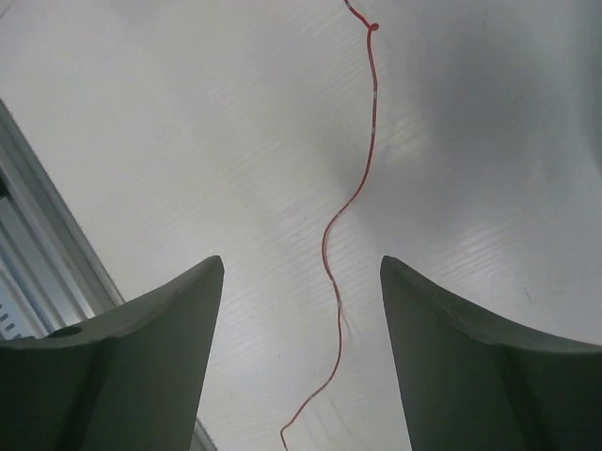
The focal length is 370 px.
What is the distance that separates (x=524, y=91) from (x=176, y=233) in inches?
9.08

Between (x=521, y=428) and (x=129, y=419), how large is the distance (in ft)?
0.24

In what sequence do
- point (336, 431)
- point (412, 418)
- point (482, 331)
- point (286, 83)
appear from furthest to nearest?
point (336, 431) > point (286, 83) > point (412, 418) > point (482, 331)

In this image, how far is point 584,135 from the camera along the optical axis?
177 mm

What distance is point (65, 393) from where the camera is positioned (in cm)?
5.5

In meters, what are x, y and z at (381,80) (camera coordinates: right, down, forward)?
(0.043, -0.082, 0.200)

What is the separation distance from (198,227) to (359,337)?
5.25 inches

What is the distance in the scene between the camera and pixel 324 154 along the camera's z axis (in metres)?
0.22

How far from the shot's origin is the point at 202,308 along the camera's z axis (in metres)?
0.12

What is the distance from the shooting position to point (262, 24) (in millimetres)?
213

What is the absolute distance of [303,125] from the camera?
0.718 feet

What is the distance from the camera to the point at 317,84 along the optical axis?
0.691 feet

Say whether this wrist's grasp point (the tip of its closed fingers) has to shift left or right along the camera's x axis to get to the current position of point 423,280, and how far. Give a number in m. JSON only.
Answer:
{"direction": "right", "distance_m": 0.041}

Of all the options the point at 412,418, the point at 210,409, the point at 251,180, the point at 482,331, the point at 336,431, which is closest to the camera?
the point at 482,331

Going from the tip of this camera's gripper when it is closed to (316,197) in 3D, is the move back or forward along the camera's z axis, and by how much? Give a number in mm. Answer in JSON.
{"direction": "forward", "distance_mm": 77}

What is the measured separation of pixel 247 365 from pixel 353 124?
0.19 m

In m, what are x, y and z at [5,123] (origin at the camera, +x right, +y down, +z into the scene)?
(-0.243, -0.087, 0.297)

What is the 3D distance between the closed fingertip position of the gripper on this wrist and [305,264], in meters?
0.09

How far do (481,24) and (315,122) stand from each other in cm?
9.6

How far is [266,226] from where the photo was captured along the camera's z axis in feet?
0.79

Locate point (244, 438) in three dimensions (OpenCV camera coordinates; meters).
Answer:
(-0.046, 0.167, 0.291)

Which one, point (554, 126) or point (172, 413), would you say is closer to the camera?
point (172, 413)

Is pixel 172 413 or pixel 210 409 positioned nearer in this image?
pixel 172 413

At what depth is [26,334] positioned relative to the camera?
0.35 meters

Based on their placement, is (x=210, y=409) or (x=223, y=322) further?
(x=210, y=409)

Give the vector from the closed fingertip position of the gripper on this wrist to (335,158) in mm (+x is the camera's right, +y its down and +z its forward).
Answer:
(21, -60, 68)

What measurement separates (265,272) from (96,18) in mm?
208
